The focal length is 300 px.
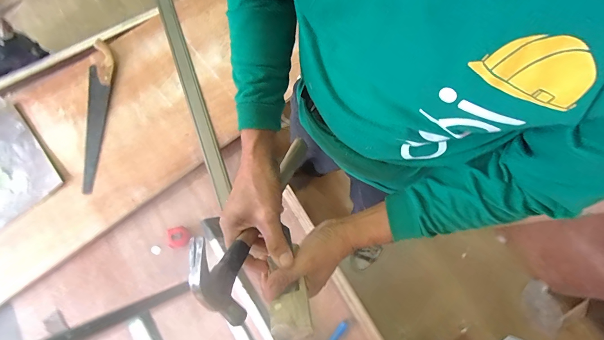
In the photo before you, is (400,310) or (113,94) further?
(400,310)

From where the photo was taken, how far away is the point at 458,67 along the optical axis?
21.1 cm

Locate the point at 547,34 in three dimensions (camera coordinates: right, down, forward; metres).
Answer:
(0.138, -0.076, 0.167)

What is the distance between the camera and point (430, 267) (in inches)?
52.85

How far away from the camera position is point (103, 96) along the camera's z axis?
1.080m

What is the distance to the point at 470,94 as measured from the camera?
221 millimetres

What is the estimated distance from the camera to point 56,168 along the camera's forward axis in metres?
1.022

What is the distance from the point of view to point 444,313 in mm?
1298

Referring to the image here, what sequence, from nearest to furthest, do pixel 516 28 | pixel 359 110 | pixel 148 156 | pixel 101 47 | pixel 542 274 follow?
1. pixel 516 28
2. pixel 359 110
3. pixel 148 156
4. pixel 101 47
5. pixel 542 274

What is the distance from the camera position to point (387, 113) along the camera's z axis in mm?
309

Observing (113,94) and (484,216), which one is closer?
(484,216)

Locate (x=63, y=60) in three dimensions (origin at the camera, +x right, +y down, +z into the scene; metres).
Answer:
(-0.892, -0.409, 1.121)

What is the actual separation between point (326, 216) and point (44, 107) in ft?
3.755

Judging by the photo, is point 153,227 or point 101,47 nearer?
point 153,227

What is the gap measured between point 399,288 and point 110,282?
112.2 centimetres

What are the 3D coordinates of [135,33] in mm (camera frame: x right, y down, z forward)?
(-653, -535, 1169)

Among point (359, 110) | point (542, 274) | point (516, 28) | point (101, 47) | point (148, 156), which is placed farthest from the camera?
point (542, 274)

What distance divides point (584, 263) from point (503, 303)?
374 mm

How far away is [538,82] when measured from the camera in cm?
18.7

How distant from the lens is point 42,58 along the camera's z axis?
1129 mm

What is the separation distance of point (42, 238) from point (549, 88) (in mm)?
1290

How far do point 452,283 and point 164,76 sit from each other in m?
1.472

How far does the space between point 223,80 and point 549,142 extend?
101.8 cm
